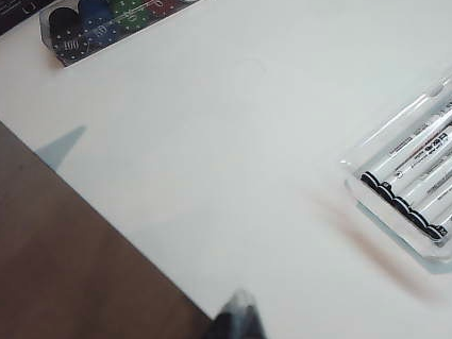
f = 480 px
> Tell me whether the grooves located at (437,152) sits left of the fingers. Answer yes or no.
no
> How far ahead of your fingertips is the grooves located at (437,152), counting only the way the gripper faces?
around 23.4 centimetres
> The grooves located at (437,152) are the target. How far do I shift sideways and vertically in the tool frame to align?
right 11.7 centimetres, down 12.0 centimetres
